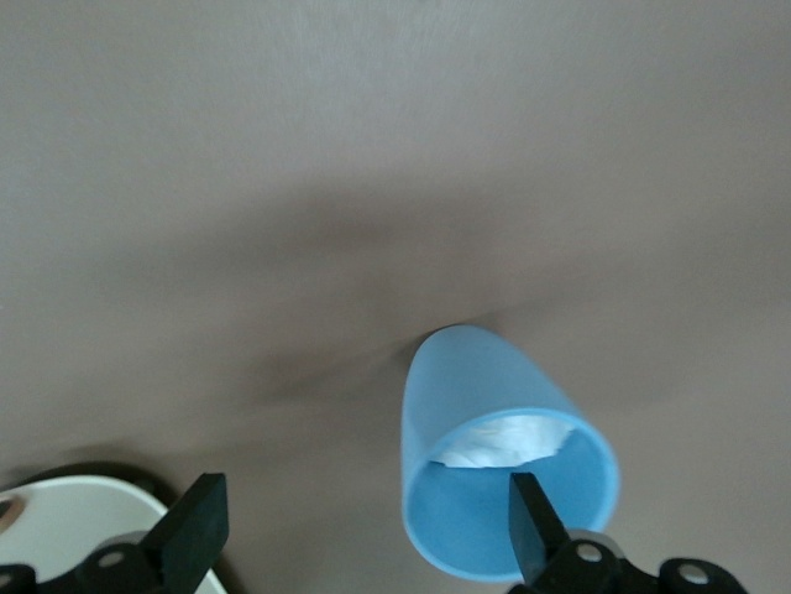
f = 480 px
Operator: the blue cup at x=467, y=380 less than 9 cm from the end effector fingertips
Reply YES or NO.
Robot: YES
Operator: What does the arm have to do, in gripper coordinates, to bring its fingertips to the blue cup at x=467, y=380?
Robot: 3.8 cm right / 2.8 cm up / 3.0 cm forward
